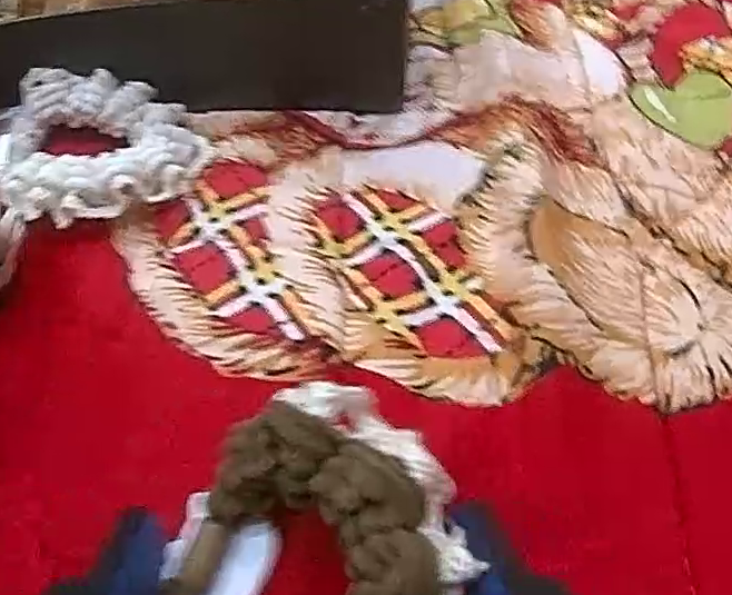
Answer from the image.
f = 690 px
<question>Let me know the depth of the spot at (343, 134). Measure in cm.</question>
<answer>19.2 cm</answer>
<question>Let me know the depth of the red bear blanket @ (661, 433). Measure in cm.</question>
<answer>13.1 cm</answer>
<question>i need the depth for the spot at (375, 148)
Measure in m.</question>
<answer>0.186 m</answer>
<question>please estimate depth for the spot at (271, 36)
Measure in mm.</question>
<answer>179 mm</answer>
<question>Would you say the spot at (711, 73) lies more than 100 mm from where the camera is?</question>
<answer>yes</answer>
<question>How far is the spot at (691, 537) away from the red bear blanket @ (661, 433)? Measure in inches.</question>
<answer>0.9 in</answer>
